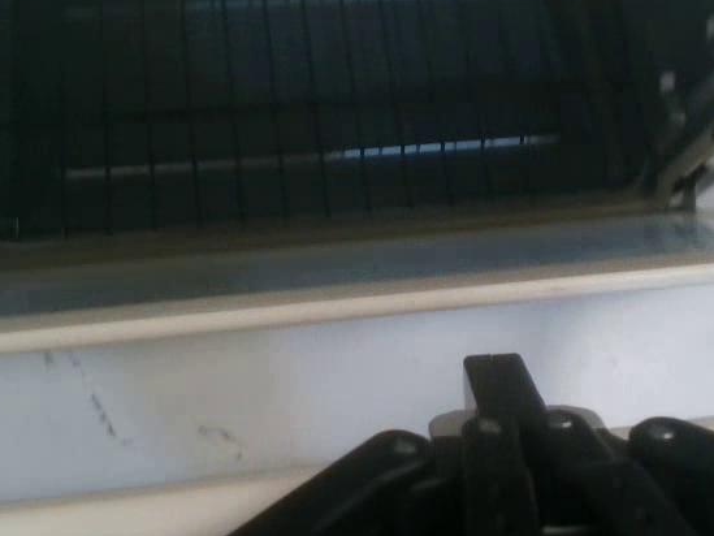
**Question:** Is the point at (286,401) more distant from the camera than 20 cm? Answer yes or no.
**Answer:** Yes

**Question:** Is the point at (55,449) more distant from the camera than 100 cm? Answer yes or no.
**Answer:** No

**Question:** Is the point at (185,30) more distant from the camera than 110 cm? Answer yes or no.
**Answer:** No

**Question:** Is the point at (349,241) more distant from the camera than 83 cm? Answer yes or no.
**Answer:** No

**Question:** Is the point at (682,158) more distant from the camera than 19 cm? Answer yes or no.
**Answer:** Yes

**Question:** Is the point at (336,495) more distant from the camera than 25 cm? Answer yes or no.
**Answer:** No

